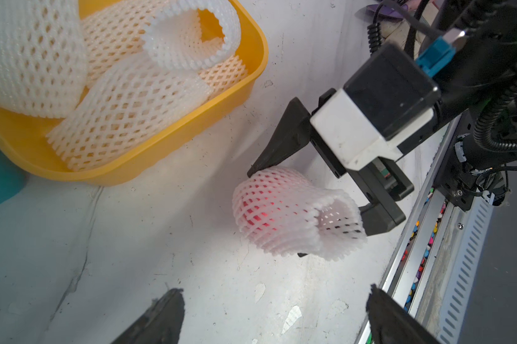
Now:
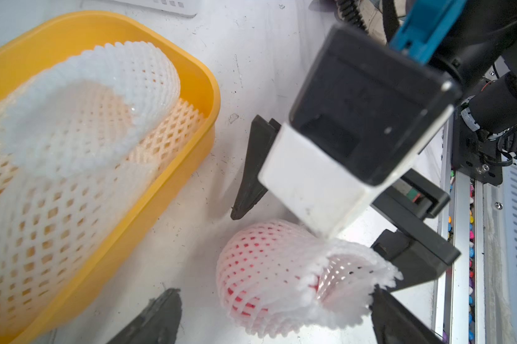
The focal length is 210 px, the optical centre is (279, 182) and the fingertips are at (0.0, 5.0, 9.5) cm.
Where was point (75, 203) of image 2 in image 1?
[159, 93]
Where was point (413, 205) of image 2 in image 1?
[383, 179]
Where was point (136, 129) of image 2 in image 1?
[223, 52]
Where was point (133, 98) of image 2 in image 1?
[228, 31]
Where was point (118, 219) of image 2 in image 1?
[178, 118]
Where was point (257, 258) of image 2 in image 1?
[275, 188]
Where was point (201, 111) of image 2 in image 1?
[247, 68]
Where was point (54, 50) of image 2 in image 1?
out of view
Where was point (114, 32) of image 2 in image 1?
out of view
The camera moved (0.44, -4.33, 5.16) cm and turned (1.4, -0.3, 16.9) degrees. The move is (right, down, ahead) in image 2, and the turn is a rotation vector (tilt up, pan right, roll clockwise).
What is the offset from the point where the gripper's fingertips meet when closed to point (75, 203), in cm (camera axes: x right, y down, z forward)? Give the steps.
Match in image 1: (159, 93)
Lens distortion: small
Corrected for the turn = (159, 93) rotated by (-1.4, 0.3, -16.9) degrees = (142, 137)
Parallax in x = 142 - 75 = 67 px
Pixels from centre = 142 - 279 = -137 px
Depth = (focal length * move right - pixels from centre * move ahead) / parallax = (210 * 0.44 - (-137) * 5.16) / 67 = (92.4 - (-706.92)) / 67 = 799.32 / 67 = 11.9 cm
Right of the camera = (x - centre x) * depth / focal length = (75 - 279) * 11.9 / 210 = -11.6 cm
Down from the camera = (y - centre y) * depth / focal length = (203 - 182) * 11.9 / 210 = 1.2 cm
Offset = (right, down, depth) - fingertips = (-11.6, 1.2, 11.9) - (0.0, 5.0, 9.5) = (-11.6, -3.8, 2.4) cm
Would closing now pinch that exact spot? no
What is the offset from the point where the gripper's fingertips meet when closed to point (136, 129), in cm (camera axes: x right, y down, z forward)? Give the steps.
Match in image 1: (223, 52)
Lens distortion: small
Corrected for the turn = (223, 52) rotated by (-1.4, 0.3, -16.9) degrees = (191, 80)
Parallax in x = 191 - 136 = 55 px
Pixels from centre = 191 - 279 = -88 px
Depth = (focal length * move right - pixels from centre * move ahead) / parallax = (210 * 0.44 - (-88) * 5.16) / 55 = (92.4 - (-454.08)) / 55 = 546.48 / 55 = 9.9 cm
Right of the camera = (x - centre x) * depth / focal length = (136 - 279) * 9.9 / 210 = -6.7 cm
Down from the camera = (y - centre y) * depth / focal length = (129 - 182) * 9.9 / 210 = -2.5 cm
Offset = (right, down, depth) - fingertips = (-6.7, -2.5, 9.9) - (0.0, 5.0, 9.5) = (-6.7, -7.5, 0.4) cm
Would closing now pinch that exact spot? no
